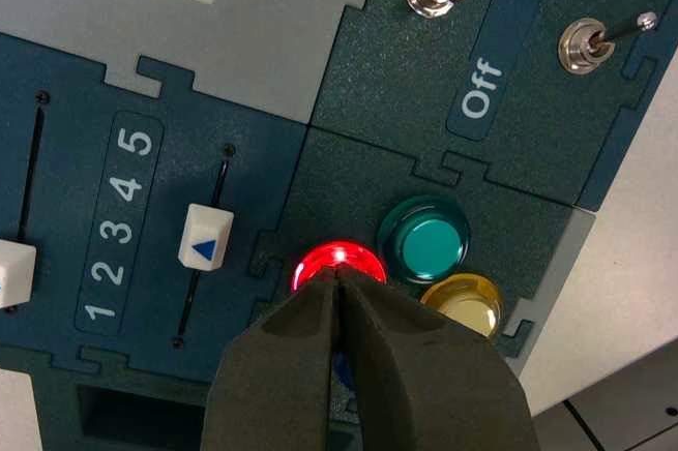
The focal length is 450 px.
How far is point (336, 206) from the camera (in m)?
0.150
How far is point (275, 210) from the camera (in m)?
0.148
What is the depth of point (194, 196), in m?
0.144
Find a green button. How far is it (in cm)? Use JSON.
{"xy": [434, 243], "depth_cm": 14.9}
